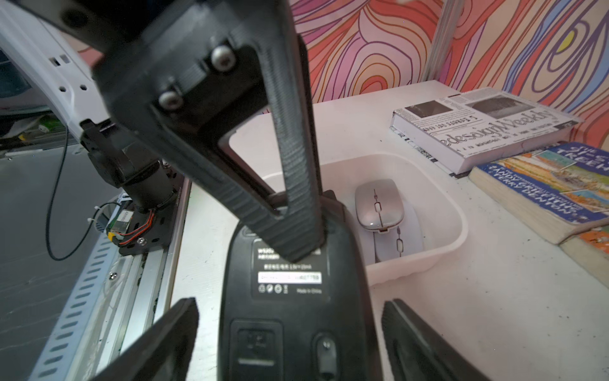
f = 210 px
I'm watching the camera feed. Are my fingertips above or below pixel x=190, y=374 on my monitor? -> In the frame, the fingertips are above pixel x=190, y=374.
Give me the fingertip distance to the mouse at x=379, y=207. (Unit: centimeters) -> The gap is 20.8cm.
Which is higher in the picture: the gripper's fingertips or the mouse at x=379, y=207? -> In the picture, the mouse at x=379, y=207 appears higher than the gripper's fingertips.
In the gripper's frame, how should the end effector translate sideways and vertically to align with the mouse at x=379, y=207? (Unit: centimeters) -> You'd move 10.6cm right and 5.2cm down.
